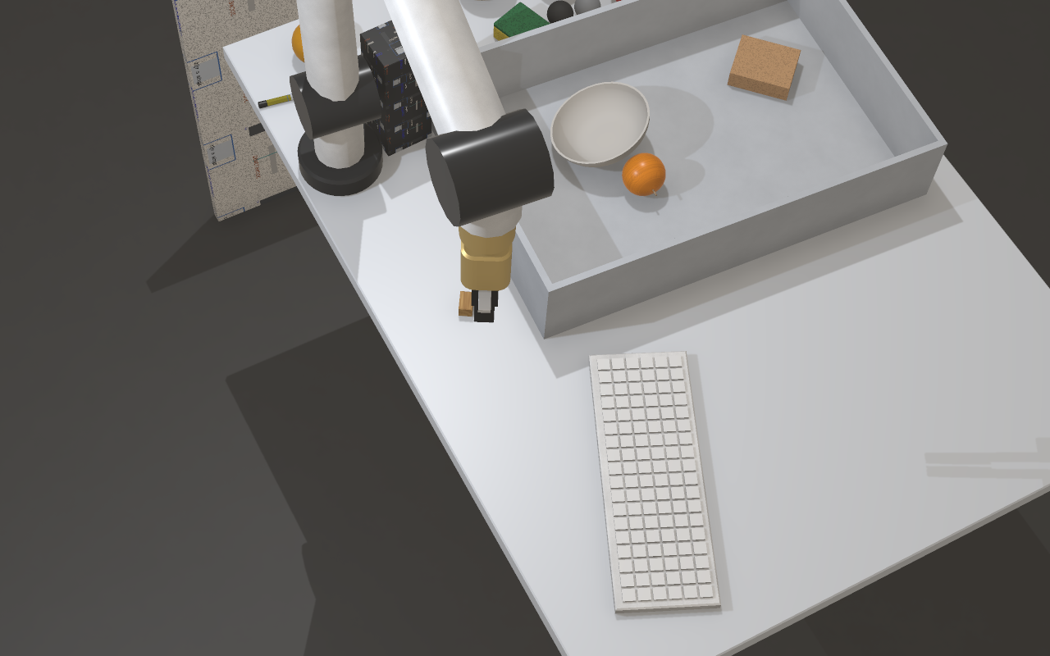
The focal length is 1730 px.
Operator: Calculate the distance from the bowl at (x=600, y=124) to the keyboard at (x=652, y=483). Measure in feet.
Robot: about 1.9 ft
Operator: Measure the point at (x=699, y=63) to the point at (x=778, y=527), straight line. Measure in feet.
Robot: about 2.4 ft
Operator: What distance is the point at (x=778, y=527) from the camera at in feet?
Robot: about 7.2 ft
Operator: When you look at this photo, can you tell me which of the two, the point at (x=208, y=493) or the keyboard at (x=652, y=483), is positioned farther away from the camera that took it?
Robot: the point at (x=208, y=493)
